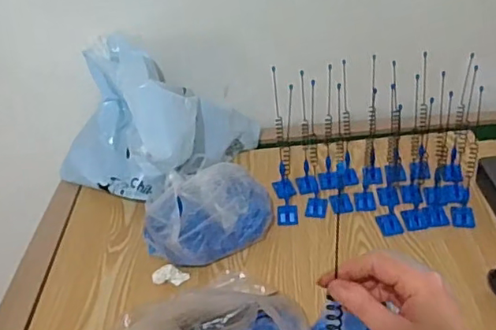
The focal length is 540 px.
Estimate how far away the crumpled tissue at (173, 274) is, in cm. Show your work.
Edges: (151, 274), (190, 277)
Actual size ≈ 5.7 cm
Size in the image = sqrt((190 - 151)^2 + (277 - 274)^2) = 39 px
Distance from the camera = focal length * actual size / size in the image = 540 * 5.7 / 39 = 78.9 cm
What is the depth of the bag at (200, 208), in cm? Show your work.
Edges: (145, 213), (273, 213)
Actual size ≈ 20.2 cm
Size in the image = 273 - 145 = 128 px
Distance from the camera = focal length * actual size / size in the image = 540 * 20.2 / 128 = 85.2 cm
